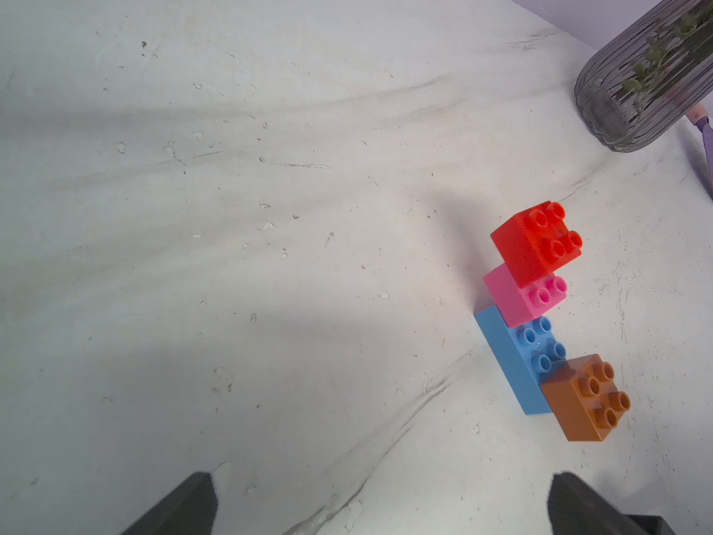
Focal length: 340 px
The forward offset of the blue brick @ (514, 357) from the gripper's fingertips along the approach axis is 9.7 cm.
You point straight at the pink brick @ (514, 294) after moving 6.7 cm right and 0.9 cm up.
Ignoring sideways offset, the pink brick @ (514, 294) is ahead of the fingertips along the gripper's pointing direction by 9.9 cm.
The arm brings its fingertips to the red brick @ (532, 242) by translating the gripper 7.1 cm right, 3.7 cm up and 9.7 cm forward.
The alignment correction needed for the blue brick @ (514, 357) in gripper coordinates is 7.3 cm right and 2.7 cm down.
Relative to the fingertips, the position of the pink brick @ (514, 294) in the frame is higher.
